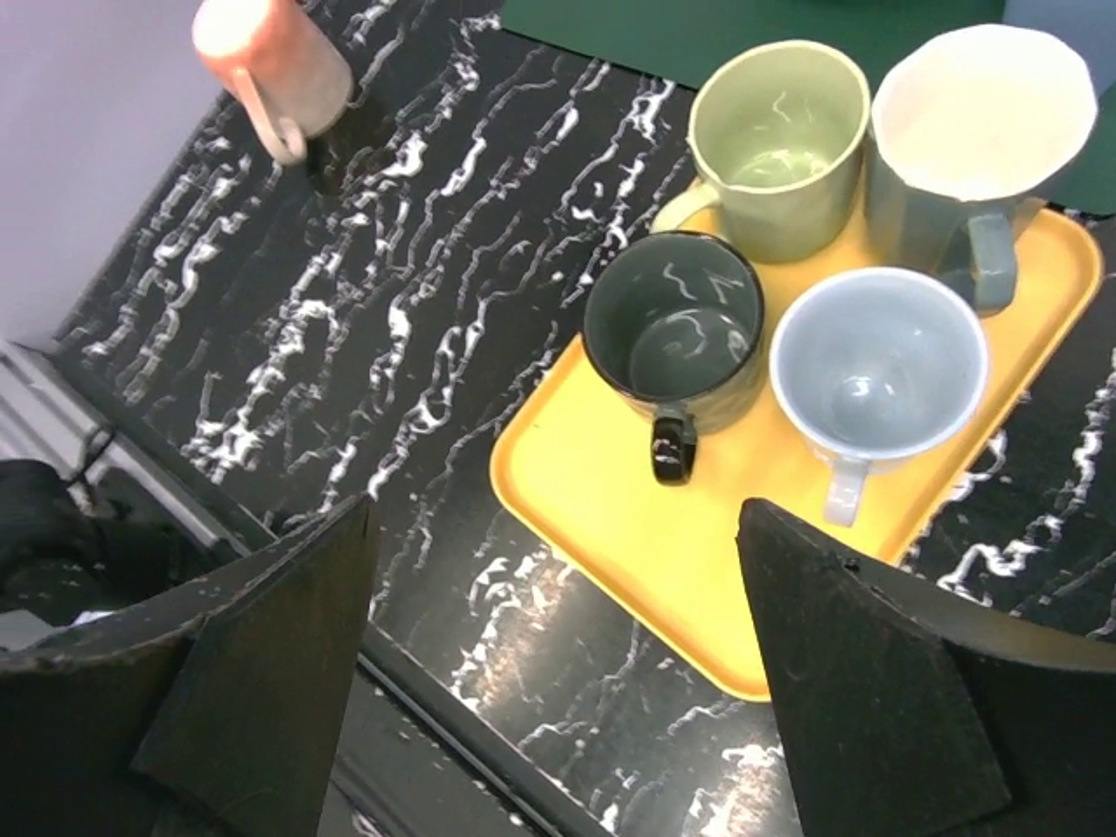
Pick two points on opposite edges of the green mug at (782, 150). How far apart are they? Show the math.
Physical size: about 8.8 cm
Opposite edges: (690, 124), (859, 172)
Size in pixels = sqrt((859 - 690)^2 + (172 - 124)^2) = 176 px
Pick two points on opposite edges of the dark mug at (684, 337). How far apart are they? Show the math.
Physical size: about 10.5 cm
Opposite edges: (631, 244), (731, 420)
Size in pixels = sqrt((731 - 631)^2 + (420 - 244)^2) = 202 px
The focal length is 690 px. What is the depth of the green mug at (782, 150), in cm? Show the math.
Distance from the camera = focal length * physical size / size in pixels = 690 * 8.8 / 176 = 34.5 cm
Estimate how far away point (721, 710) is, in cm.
35.9
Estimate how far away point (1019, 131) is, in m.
0.275
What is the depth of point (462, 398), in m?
0.457
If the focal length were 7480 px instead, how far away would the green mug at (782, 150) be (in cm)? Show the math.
Distance from the camera = focal length * physical size / size in pixels = 7480 * 8.8 / 176 = 374.0 cm
